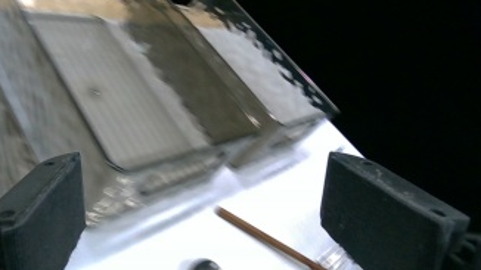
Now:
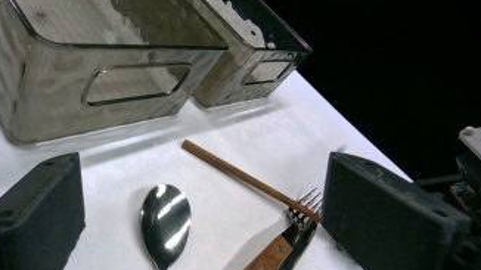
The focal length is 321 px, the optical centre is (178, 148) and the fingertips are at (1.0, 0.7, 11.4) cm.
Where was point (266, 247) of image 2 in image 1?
out of view
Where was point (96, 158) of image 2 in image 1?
[145, 232]
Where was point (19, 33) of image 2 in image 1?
[96, 155]
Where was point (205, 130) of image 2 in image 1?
[236, 192]
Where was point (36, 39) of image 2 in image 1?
[110, 164]
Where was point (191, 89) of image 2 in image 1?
[225, 160]
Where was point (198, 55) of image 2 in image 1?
[231, 143]
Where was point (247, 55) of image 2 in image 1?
[276, 130]
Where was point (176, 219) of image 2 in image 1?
out of view
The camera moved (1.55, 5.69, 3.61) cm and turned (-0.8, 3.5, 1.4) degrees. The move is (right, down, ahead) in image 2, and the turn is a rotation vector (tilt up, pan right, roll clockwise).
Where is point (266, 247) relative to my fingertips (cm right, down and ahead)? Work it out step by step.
Same point in image 1: out of view, so can't triangulate
Depth ≈ 21.9 cm
Right of the camera = (x - centre x) × depth / focal length = (266 - 178) × 21.9 / 321 = 6.0 cm
Down from the camera = (y - centre y) × depth / focal length = (247 - 148) × 21.9 / 321 = 6.8 cm
Offset = (right, down, depth) - fingertips = (6.0, 6.8, 21.9) - (1.0, 0.7, 11.4) = (5.0, 6.1, 10.5) cm
If I closed now, would that point be between the fingertips? no
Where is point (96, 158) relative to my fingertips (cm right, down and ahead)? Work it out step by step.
Same point in image 1: (145, 232)
Lens distortion: small
Corrected for the turn = (145, 232) rotated by (0.8, -3.5, -1.4) degrees = (127, 229)
Parallax in y = 229 - 158 = 71 px
Pixels from centre = 229 - 148 = 81 px
Depth = (focal length × move down - pixels from centre × move ahead) / parallax = (321 × 5.69 - 81 × 3.61) / 71 = (1826.49 - 292.41) / 71 = 1534.08 / 71 = 21.6 cm
Right of the camera = (x - centre x) × depth / focal length = (96 - 178) × 21.6 / 321 = -5.5 cm
Down from the camera = (y - centre y) × depth / focal length = (158 - 148) × 21.6 / 321 = 0.7 cm
Offset = (right, down, depth) - fingertips = (-5.5, 0.7, 21.6) - (1.0, 0.7, 11.4) = (-6.5, 0.0, 10.2) cm
If I closed now, would that point be between the fingertips? no
